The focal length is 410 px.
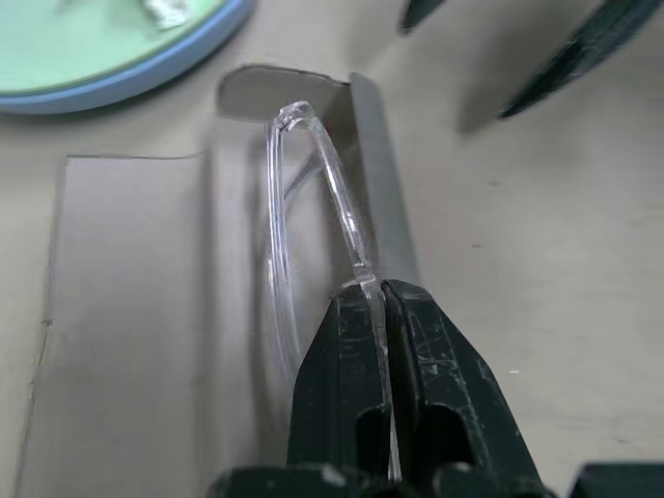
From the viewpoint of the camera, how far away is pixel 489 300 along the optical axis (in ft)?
0.451

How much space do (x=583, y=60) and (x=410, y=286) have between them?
9.7 centimetres

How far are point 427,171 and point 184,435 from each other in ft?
0.396

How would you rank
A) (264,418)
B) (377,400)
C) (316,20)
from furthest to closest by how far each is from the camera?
1. (316,20)
2. (264,418)
3. (377,400)

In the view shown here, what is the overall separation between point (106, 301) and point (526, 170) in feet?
0.506

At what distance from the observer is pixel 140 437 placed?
11.7 cm

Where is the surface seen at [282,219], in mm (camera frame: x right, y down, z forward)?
(-17, -11, 140)

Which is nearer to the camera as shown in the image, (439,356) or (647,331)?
(439,356)

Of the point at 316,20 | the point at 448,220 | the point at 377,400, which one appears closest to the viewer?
the point at 377,400

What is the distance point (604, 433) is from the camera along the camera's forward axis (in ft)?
0.411

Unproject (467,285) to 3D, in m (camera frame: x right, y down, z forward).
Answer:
(0.046, 0.011, 0.139)

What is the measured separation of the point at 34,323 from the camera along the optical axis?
0.136 m

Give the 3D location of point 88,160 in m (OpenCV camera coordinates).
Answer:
(-0.095, -0.036, 0.159)

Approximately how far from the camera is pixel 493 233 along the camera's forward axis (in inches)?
5.70

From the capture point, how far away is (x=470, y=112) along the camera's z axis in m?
0.160

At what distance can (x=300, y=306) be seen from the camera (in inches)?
5.05

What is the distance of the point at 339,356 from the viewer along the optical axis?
2.70 inches

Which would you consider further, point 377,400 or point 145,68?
point 145,68

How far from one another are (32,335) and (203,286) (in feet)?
0.196

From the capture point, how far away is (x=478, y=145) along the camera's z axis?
0.509 ft

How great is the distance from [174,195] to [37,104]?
0.064 m

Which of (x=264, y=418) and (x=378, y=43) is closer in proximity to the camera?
(x=264, y=418)

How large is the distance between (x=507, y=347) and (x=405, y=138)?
0.274 feet
